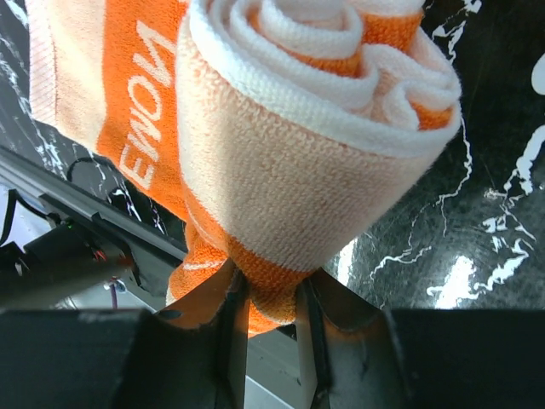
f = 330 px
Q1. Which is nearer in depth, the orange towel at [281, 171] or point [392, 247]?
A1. The orange towel at [281, 171].

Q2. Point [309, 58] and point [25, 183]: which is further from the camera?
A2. Point [25, 183].

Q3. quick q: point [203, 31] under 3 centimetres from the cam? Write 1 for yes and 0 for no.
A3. 0

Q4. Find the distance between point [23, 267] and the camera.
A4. About 35.8 centimetres.

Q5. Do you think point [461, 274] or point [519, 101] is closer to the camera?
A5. Point [519, 101].

